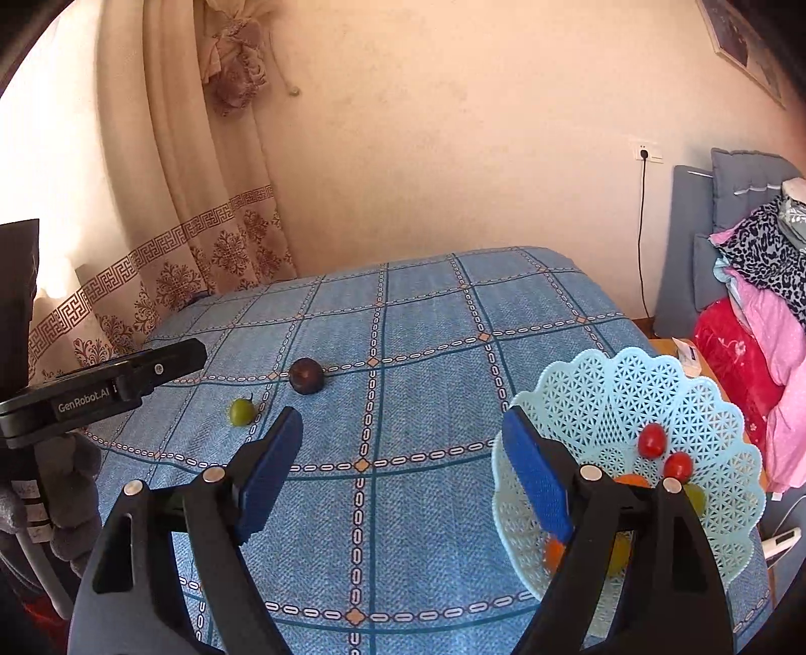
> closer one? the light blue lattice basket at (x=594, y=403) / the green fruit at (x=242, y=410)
I'd say the light blue lattice basket.
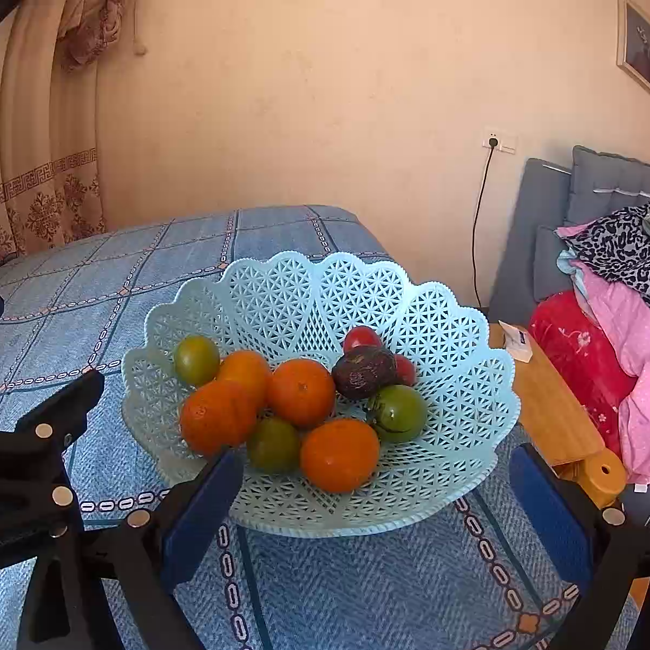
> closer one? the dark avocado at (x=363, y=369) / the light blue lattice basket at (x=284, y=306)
I'd say the dark avocado.
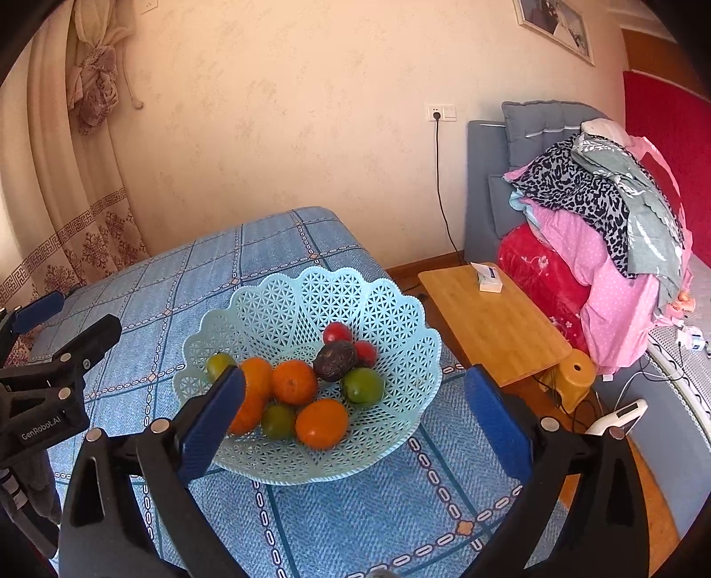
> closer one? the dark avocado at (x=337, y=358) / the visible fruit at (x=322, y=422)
I'd say the visible fruit.
